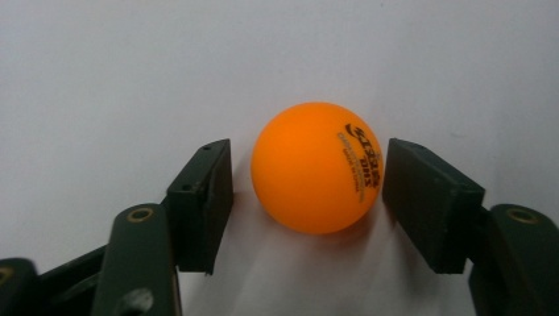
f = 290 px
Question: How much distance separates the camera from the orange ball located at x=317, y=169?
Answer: The depth is 7.2 cm.

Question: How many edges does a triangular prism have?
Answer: A triangular prism has nine edges.

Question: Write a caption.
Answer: An orange table tennis ball sits between two black gripper fingers on a pale surface.

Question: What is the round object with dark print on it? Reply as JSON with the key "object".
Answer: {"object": "table tennis ball"}

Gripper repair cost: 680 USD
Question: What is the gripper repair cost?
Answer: The gripper repair cost is 680 USD.

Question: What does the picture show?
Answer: It shows a black gripper with its fingers on either side of an orange ball with dark printing, against a plain pale background.

